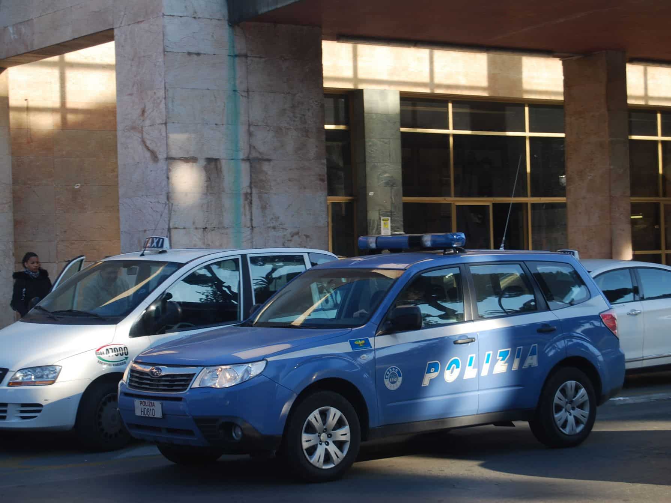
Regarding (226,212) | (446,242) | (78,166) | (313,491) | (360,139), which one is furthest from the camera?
(360,139)

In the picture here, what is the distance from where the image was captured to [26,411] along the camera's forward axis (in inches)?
330

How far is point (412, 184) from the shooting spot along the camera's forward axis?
21388 mm

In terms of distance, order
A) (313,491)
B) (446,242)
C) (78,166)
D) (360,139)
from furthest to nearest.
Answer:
(360,139), (78,166), (446,242), (313,491)

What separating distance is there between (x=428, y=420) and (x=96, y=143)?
11599mm

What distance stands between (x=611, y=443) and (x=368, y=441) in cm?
212

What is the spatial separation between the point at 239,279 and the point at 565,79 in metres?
11.2

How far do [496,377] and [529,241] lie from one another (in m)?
15.9

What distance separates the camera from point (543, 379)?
801 cm

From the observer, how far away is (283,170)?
14927mm

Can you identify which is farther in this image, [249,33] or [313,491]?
[249,33]

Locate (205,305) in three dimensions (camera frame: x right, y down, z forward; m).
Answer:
(-1.27, 0.52, 9.39)

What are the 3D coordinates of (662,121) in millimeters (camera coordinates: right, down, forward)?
(8446, -3354, 24930)

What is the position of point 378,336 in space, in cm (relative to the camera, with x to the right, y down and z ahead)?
(32, 63, 721)

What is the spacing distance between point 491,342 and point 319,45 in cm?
877

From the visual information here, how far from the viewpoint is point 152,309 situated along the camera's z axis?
9.04 m

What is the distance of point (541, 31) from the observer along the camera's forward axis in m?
16.5

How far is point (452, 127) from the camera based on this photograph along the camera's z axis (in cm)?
2187

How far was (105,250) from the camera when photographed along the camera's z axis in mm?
17453

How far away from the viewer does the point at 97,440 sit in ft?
28.2

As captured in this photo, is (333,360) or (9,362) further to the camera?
(9,362)

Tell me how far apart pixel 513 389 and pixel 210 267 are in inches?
130
